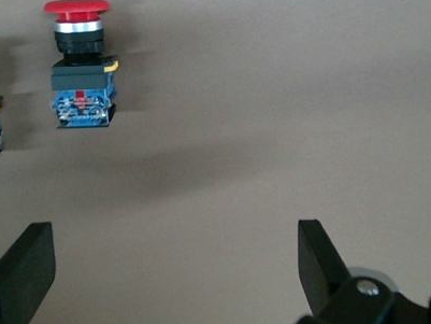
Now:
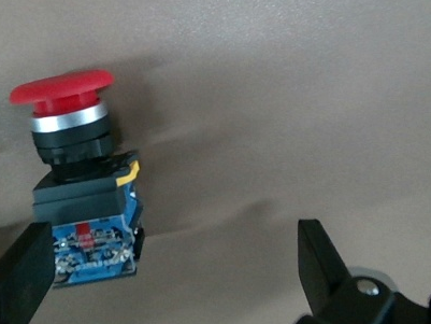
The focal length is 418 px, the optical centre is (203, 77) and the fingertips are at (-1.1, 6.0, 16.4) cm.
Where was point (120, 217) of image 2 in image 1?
[104, 91]
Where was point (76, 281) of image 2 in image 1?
[72, 125]
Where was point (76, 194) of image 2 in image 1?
[78, 73]
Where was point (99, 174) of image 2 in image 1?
[93, 63]
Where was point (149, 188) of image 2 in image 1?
[123, 81]
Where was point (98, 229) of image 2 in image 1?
[89, 96]
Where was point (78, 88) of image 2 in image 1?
[87, 9]
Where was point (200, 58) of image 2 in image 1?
[168, 2]
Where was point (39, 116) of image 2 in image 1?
[60, 22]
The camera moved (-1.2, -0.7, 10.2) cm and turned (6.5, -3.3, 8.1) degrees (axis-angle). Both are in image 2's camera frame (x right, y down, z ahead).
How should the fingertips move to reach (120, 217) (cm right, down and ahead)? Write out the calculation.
Same point in image 1: (104, 91)
Lens distortion: small
Corrected for the turn = (104, 91) rotated by (-6.5, 3.3, -8.1) degrees = (134, 150)
Disparity in y = 150 - 217 = -67 px
Pixels from centre = 150 - 77 = 73 px
Depth = (focal length · move down - pixels from centre · move ahead) / disparity = (418 · (-0.7) - 73 · 10.2) / (-67) = (-292.6 - 744.6) / (-67) = -1037.2 / (-67) = 15.5 cm
Right of the camera = (x - centre x) · depth / focal length = (120 - 203) · 15.5 / 418 = -3.1 cm
Down from the camera = (y - centre y) · depth / focal length = (217 - 77) · 15.5 / 418 = 5.2 cm
From the fingertips = (right, down, depth) - fingertips = (-3.1, 5.2, 15.5) - (-1.1, 6.0, 16.4) = (-2.0, -0.8, -0.9) cm
Between the fingers? yes
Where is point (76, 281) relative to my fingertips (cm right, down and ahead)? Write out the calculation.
Same point in image 1: (72, 125)
Lens distortion: small
Corrected for the turn = (72, 125) rotated by (-6.5, 3.3, -8.1) degrees = (107, 189)
Disparity in y = 189 - 281 = -92 px
Pixels from centre = 189 - 77 = 112 px
Depth = (focal length · move down - pixels from centre · move ahead) / disparity = (418 · (-0.7) - 112 · 10.2) / (-92) = (-292.6 - 1142.4) / (-92) = -1435 / (-92) = 15.6 cm
Right of the camera ≈ -4.8 cm
Down from the camera ≈ 7.7 cm
From the fingertips = (right, down, depth) - fingertips = (-4.8, 7.7, 15.6) - (-1.1, 6.0, 16.4) = (-3.7, 1.7, -0.8) cm
Between the fingers? maybe
